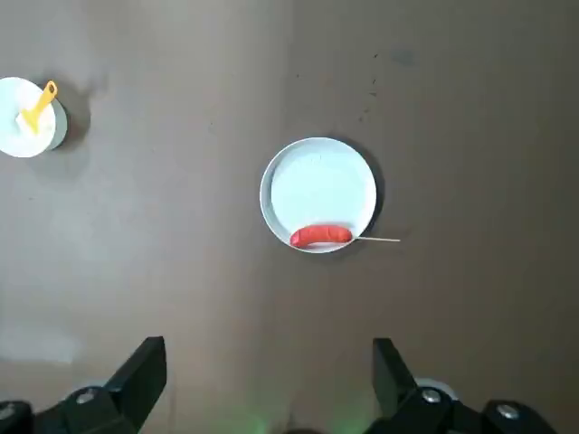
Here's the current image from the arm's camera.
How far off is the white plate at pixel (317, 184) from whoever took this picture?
0.565 m or so.

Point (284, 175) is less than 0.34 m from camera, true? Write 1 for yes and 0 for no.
0

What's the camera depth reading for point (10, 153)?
It's 0.542 m away.

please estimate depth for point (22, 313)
I'd say 0.637 m.

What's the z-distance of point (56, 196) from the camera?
Depth: 0.595 m.

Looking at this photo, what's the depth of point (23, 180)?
0.594 m, roughly.

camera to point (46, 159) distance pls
It's about 0.585 m away.

